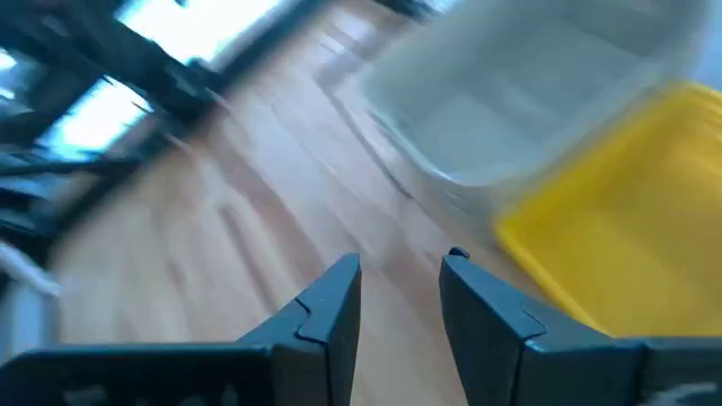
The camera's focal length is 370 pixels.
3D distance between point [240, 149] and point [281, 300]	254 mm
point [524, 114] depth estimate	362 mm
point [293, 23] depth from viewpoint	644 mm
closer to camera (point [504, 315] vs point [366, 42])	point [504, 315]
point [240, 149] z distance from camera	546 mm
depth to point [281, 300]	404 mm
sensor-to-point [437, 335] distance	326 mm
